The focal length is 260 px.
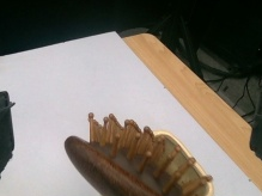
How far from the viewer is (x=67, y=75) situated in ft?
1.53

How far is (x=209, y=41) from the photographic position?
161.3 centimetres

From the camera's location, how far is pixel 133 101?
449 mm

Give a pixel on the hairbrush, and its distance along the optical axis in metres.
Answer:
(138,175), 0.120 metres

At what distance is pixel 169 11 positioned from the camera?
1.44 meters

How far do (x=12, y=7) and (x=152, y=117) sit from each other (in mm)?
805

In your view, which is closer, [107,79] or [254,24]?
[107,79]

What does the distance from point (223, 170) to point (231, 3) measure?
1.25 meters

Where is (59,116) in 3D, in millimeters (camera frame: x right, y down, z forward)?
(-113, 29, 402)

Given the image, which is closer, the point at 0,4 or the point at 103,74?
the point at 103,74

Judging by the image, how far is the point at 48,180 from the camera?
0.33 meters

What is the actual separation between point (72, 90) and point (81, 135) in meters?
0.10

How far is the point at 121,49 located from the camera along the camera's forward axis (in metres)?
0.55

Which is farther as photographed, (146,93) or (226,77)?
(226,77)

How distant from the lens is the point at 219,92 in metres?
1.50

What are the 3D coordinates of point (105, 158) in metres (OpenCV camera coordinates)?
(-0.012, 0.028, 0.120)

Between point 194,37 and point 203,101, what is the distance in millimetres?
1078

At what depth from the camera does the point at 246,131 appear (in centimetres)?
45.6
